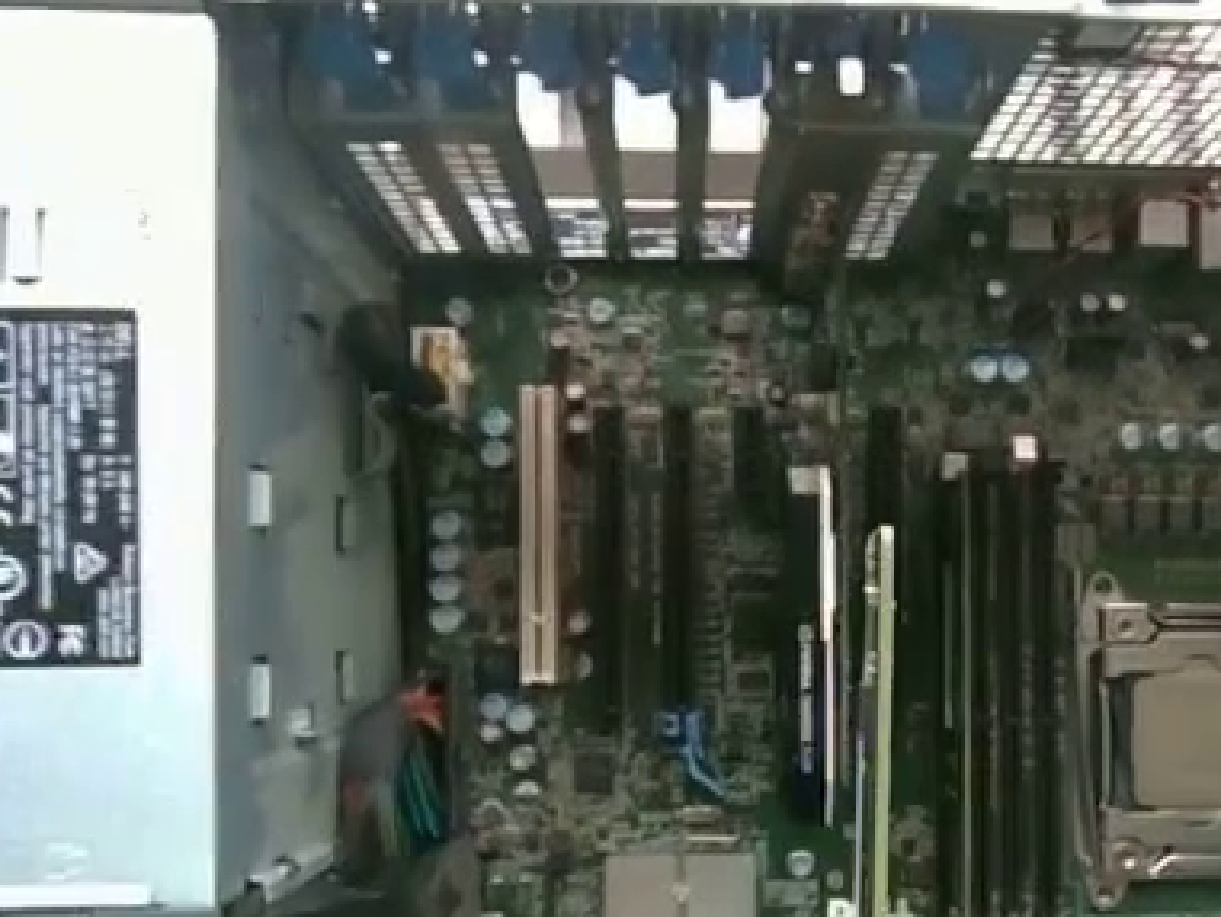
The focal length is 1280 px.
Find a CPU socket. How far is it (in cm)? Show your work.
Position in the image: (1193, 703)
Opposite edges: (1196, 604), (1196, 880)
Size in the image = 880 - 604 = 276 px
True size ≈ 8.4 cm
Depth = focal length * true size / size in the image = 1280 * 8.4 / 276 = 39.0 cm
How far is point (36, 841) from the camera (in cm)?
22.6
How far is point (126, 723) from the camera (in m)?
0.23
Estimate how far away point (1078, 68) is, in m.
0.28
